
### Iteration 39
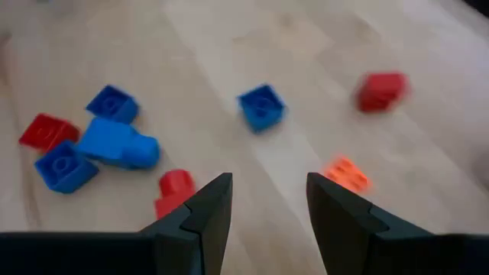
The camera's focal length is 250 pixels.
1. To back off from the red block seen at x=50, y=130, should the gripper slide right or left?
right

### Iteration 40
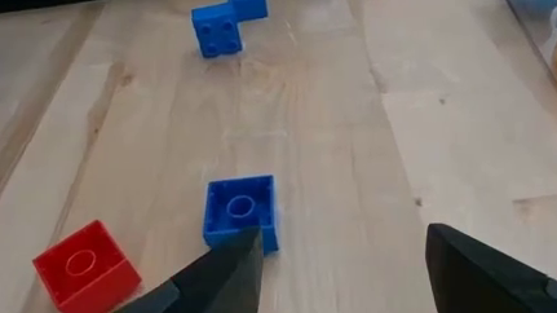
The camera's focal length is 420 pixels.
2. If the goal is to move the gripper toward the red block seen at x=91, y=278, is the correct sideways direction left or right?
left
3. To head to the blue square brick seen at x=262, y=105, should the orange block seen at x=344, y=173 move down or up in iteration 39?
up
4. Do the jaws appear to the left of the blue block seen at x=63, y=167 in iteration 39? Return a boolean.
False
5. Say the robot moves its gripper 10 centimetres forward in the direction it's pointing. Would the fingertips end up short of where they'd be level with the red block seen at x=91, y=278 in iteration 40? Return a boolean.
False
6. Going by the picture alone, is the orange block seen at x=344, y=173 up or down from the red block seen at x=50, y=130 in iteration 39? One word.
down
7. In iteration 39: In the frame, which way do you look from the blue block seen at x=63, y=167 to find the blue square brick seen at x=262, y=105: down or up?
up
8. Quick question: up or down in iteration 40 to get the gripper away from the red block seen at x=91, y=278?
up
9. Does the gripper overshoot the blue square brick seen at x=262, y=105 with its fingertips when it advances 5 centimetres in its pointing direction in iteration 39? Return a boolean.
False
